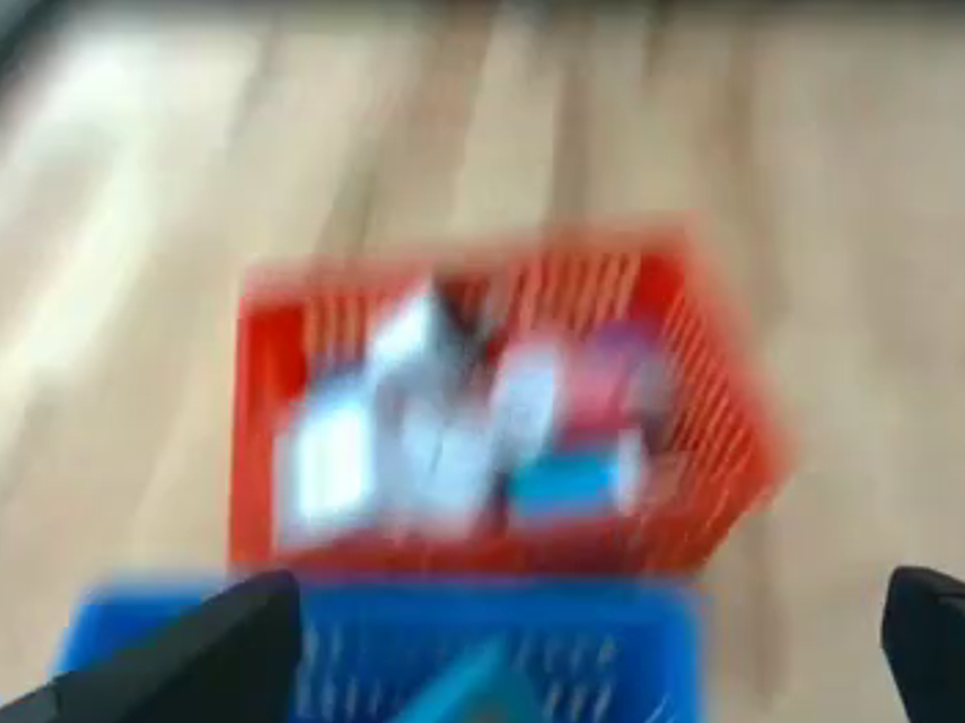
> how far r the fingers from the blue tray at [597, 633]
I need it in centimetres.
11.1 cm
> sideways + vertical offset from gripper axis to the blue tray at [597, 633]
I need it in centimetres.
right by 0.9 cm, then down by 6.1 cm
